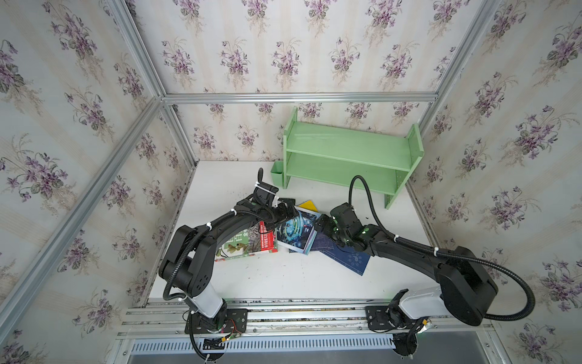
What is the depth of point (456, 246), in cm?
92.0
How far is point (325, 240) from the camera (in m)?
0.918
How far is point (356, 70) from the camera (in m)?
0.943
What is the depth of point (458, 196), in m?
0.908
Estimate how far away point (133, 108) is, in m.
0.821
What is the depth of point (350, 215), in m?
0.669
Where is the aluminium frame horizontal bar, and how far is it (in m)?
(255, 98), 1.018 m
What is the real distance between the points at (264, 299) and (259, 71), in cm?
91.8
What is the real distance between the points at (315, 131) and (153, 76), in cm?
69.0
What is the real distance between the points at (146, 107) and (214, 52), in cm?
34.6
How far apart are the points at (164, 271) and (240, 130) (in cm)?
82.9
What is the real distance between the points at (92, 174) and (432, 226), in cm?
133.0
